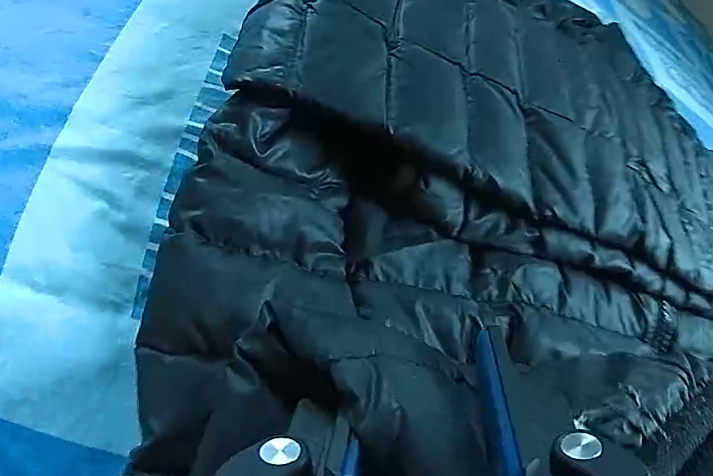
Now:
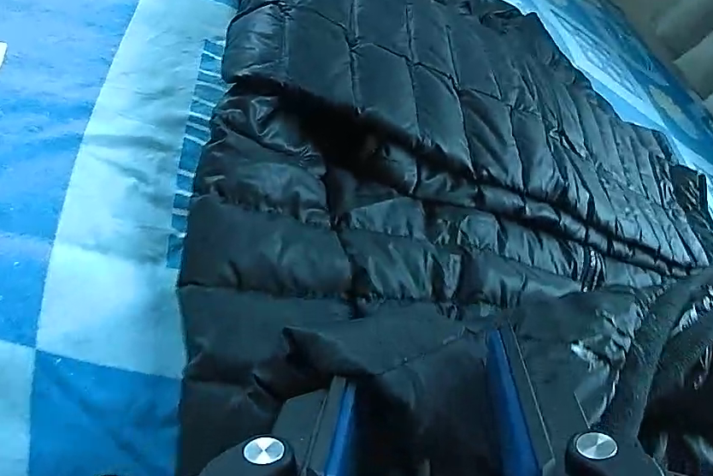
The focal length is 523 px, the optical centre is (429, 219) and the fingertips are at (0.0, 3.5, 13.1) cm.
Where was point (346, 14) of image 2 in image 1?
[390, 9]
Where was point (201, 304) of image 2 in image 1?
[156, 375]
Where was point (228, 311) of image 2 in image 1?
[192, 383]
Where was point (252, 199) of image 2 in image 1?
[241, 239]
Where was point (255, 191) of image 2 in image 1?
[245, 229]
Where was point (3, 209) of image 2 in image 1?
out of view
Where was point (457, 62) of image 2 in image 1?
[525, 74]
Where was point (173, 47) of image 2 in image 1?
[183, 42]
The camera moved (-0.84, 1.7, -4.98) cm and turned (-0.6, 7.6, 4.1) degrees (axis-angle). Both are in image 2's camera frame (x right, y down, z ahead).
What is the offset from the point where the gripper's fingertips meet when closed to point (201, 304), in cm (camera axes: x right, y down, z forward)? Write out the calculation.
Match in image 1: (156, 375)
Lens distortion: too large to triangulate
Depth ~ 15.9 cm
Right of the camera ~ -7.5 cm
Down from the camera ~ 2.8 cm
Offset = (right, down, depth) - fingertips = (-7.5, 2.8, 15.9) - (0.0, 3.5, 13.1) = (-7.5, -0.7, 2.8) cm
Would closing now pinch that exact spot? no
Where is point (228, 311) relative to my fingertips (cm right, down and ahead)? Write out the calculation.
Match in image 1: (192, 383)
Lens distortion: too large to triangulate
Depth ~ 16.3 cm
Right of the camera ~ -6.7 cm
Down from the camera ~ 3.0 cm
Offset = (right, down, depth) - fingertips = (-6.7, 3.0, 16.3) - (0.0, 3.5, 13.1) = (-6.7, -0.5, 3.2) cm
Would closing now pinch that exact spot? no
